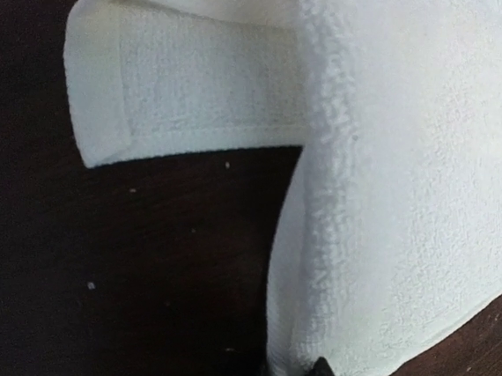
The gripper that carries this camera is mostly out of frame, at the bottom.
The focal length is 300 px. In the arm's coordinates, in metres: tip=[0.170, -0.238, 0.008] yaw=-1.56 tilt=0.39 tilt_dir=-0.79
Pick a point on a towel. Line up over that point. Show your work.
Towel: at (420, 102)
Spot straight below the gripper: (288, 370)
Error right in the image ≈ 0.045 m
Error up in the image ≈ 0.091 m
Image right, in the arm's axes = (cos(yaw), sin(yaw)) = (cos(-1.56), sin(-1.56)) = (0.011, -1.000)
Image up, in the arm's axes = (-sin(yaw), cos(yaw)) = (1.000, 0.011)
Move = error right * image right + error up * image up = 0.045 * (0.011, -1.000) + 0.091 * (1.000, 0.011) = (0.091, -0.044) m
Goal = tip + move = (0.170, -0.238) + (0.091, -0.044) = (0.261, -0.282) m
Distance to move = sqrt(0.091^2 + (-0.044)^2) = 0.101 m
Already lined up (within 0.02 m)? 0.101 >= 0.02, so no
